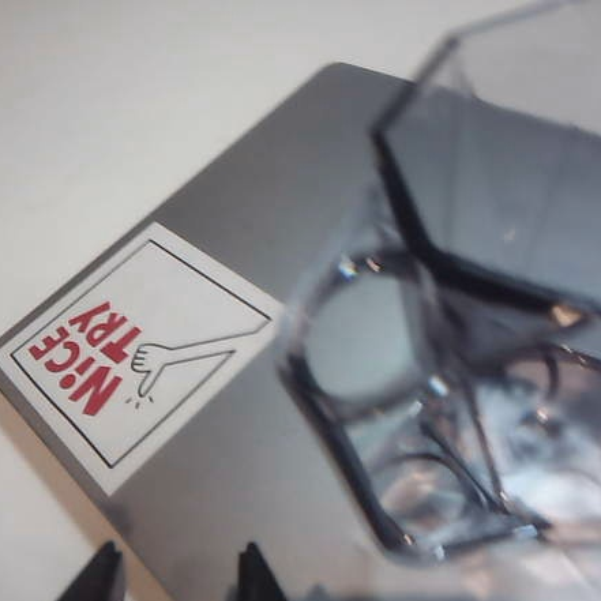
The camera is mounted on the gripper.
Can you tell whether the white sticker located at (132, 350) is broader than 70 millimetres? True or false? True
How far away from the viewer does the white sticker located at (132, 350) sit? About 237 millimetres
